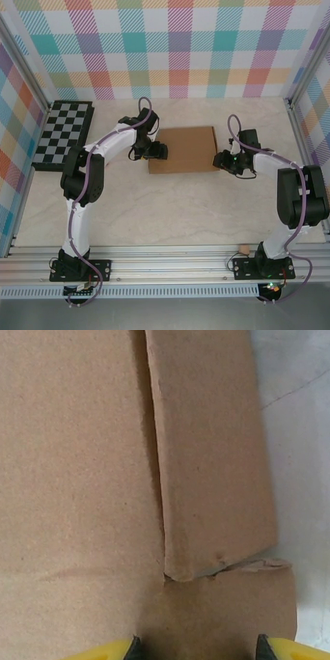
Measure the gap from the fingertips to the paper box at (24, 456). (in mm) A rough figure will do. Say it as you would aloud.
Seventy-seven millimetres
